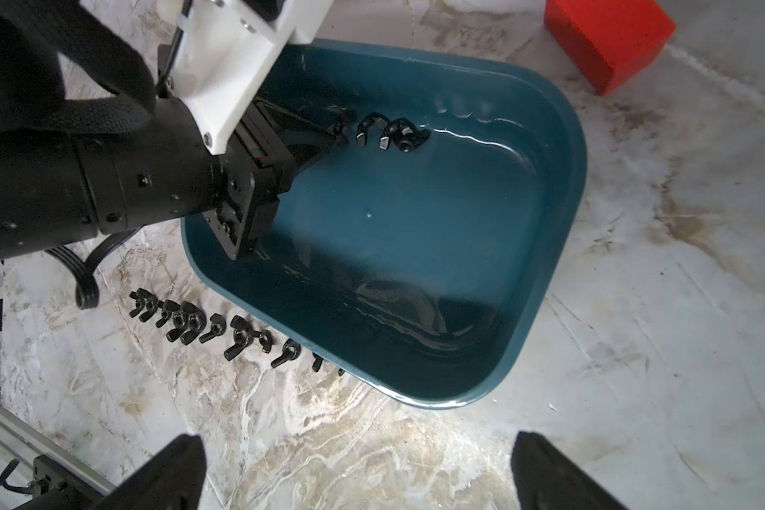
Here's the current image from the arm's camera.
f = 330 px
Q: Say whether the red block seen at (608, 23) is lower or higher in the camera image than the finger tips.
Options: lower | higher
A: higher
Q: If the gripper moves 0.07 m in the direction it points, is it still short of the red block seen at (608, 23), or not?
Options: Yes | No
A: Yes
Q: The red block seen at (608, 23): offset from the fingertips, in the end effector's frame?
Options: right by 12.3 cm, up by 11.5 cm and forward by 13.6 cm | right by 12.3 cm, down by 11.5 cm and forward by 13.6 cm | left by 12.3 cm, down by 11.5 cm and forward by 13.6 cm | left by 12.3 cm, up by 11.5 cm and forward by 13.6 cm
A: right by 12.3 cm, up by 11.5 cm and forward by 13.6 cm
